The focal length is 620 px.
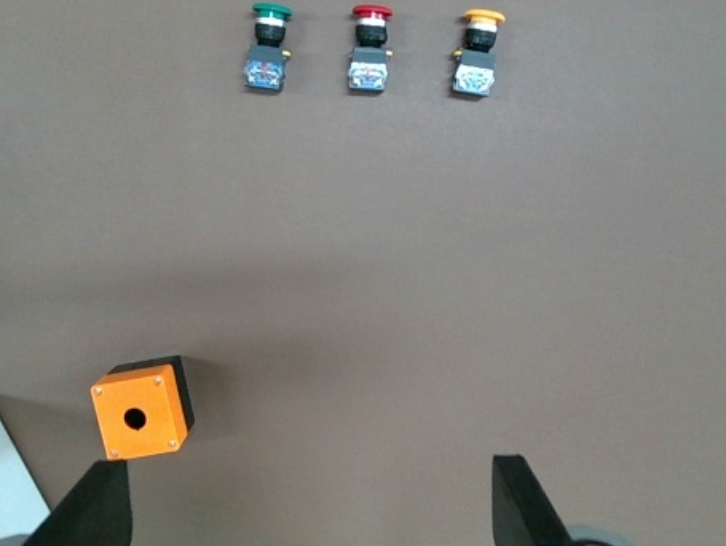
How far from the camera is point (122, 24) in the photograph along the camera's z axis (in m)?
0.59

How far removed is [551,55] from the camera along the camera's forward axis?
0.60 m

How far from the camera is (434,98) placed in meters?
0.61

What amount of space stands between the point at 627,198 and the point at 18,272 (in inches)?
24.95

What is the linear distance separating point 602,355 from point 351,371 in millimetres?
265

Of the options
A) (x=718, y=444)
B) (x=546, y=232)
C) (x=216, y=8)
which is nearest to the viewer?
(x=216, y=8)

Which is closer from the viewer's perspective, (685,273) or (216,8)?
(216,8)

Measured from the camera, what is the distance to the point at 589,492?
0.69 m

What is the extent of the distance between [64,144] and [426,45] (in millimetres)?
378

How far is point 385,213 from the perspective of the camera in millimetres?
629

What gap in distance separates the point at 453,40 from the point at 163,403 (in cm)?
45.3

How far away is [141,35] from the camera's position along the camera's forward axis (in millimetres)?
594

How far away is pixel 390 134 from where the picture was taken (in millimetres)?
615

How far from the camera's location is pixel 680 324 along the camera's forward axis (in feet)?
2.15

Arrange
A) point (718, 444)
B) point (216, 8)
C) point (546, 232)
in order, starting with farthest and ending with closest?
point (718, 444) → point (546, 232) → point (216, 8)

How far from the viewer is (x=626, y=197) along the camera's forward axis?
2.066 ft

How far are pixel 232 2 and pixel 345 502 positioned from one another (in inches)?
21.07

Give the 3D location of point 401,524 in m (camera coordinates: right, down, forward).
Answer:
(0.042, 0.276, 0.691)

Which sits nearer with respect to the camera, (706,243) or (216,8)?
(216,8)

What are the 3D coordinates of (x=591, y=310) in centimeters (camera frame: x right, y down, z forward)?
(23.8, 3.9, 65.0)

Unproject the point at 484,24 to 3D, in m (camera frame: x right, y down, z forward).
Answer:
(0.115, -0.235, 0.574)

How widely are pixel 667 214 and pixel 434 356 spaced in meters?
0.28

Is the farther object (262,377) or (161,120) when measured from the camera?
(262,377)
